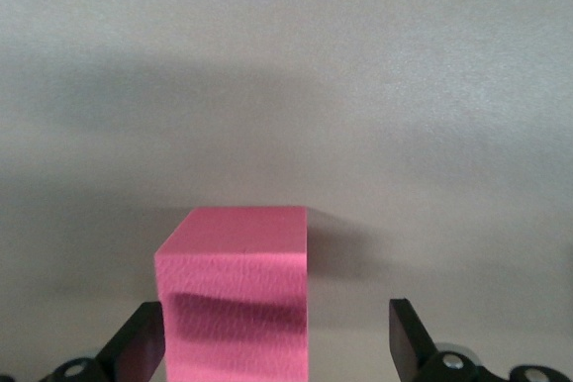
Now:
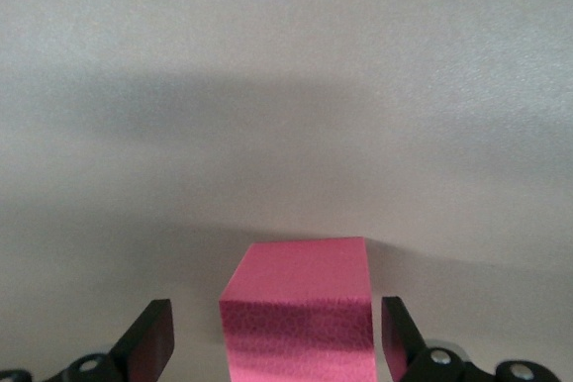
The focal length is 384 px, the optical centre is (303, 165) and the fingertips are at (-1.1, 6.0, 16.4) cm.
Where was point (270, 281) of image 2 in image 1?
[210, 239]
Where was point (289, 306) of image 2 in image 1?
[226, 261]
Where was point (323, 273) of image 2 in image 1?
[263, 234]
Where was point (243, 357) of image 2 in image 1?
[175, 314]
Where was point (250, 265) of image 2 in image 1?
[192, 225]
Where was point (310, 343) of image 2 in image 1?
[244, 300]
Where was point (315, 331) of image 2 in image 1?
[250, 287]
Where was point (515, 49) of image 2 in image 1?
[442, 37]
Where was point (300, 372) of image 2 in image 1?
[232, 330]
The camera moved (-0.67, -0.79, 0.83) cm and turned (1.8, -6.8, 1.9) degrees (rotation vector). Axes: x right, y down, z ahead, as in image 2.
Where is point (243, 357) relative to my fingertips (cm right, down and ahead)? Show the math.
Same point in image 1: (175, 314)
Lens distortion: small
Without the rotation = (175, 314) rotated by (-1.8, 6.8, -1.9) degrees = (228, 327)
Parallax in y = 327 - 357 = -30 px
Pixels from centre = 327 - 165 = 162 px
Depth = (focal length · move down - pixels from centre · move ahead) / parallax = (384 · (-0.79) - 162 · 0.83) / (-30) = (-303.36 - 134.46) / (-30) = -437.82 / (-30) = 14.6 cm
Right of the camera = (x - centre x) · depth / focal length = (243 - 303) · 14.6 / 384 = -2.3 cm
Down from the camera = (y - centre y) · depth / focal length = (357 - 165) · 14.6 / 384 = 7.3 cm
From the fingertips = (right, down, depth) - fingertips = (-2.3, 7.3, 14.6) - (-1.1, 6.0, 16.4) = (-1.2, 1.3, -1.8) cm
Would closing now pinch that exact spot? maybe
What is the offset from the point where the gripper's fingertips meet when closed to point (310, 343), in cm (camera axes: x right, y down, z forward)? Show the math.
Same point in image 1: (244, 300)
Lens distortion: small
Without the rotation = (244, 300) rotated by (-1.8, 6.8, -1.9) degrees = (294, 313)
Parallax in y = 313 - 343 = -30 px
Pixels from centre = 313 - 165 = 148 px
Depth = (focal length · move down - pixels from centre · move ahead) / parallax = (384 · (-0.79) - 148 · 0.83) / (-30) = (-303.36 - 122.84) / (-30) = -426.2 / (-30) = 14.2 cm
Right of the camera = (x - centre x) · depth / focal length = (310 - 303) · 14.2 / 384 = 0.3 cm
Down from the camera = (y - centre y) · depth / focal length = (343 - 165) · 14.2 / 384 = 6.6 cm
From the fingertips = (right, down, depth) - fingertips = (0.3, 6.6, 14.2) - (-1.1, 6.0, 16.4) = (1.4, 0.6, -2.2) cm
Would closing now pinch that exact spot? yes
